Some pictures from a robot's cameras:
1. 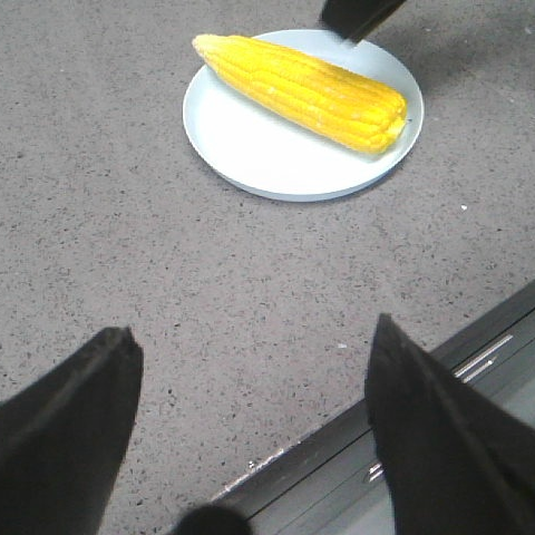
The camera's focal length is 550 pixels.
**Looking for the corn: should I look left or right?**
right

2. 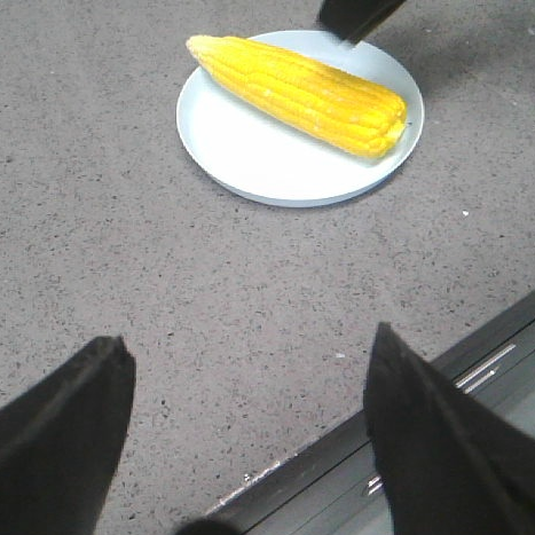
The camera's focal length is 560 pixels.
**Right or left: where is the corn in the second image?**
right

